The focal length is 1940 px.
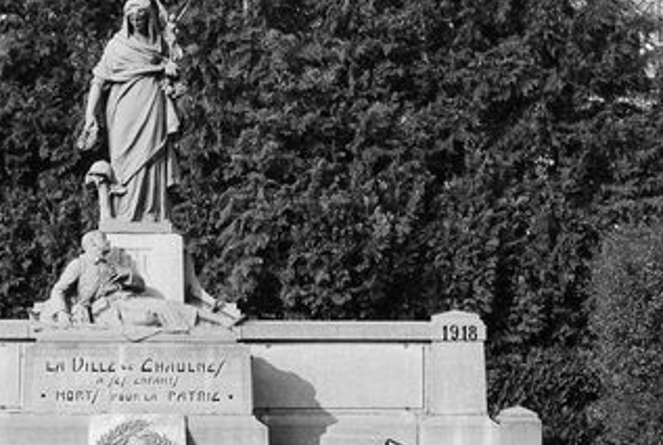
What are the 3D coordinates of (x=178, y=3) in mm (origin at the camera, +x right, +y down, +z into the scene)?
(-2357, -3393, 30042)

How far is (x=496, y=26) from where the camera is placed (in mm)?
29755

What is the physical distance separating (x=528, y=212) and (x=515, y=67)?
7.18 feet

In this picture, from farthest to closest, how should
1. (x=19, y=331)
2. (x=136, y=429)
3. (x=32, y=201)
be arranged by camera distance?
(x=32, y=201), (x=19, y=331), (x=136, y=429)

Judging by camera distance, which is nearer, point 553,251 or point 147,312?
point 147,312

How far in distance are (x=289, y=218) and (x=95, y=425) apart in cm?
1000

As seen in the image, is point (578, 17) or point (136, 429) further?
point (578, 17)

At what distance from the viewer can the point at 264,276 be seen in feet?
91.3

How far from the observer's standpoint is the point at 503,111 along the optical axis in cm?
2958

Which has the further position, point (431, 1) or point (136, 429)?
point (431, 1)

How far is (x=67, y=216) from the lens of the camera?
90.9ft

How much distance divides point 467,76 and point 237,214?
4116mm

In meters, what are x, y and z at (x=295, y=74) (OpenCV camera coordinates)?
(-0.53, -2.18, 28.73)

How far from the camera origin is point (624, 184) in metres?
28.9

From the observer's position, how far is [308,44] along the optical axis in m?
29.0

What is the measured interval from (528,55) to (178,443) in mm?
12469

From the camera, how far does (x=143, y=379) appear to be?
68.1 ft

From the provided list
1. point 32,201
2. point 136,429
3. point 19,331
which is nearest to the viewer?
point 136,429

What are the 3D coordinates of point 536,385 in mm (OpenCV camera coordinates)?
(2873, 2299, 27635)

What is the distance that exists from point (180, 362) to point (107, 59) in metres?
3.97

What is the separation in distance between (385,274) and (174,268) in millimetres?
6610

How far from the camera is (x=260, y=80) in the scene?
94.2ft

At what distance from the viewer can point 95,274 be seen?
2141cm
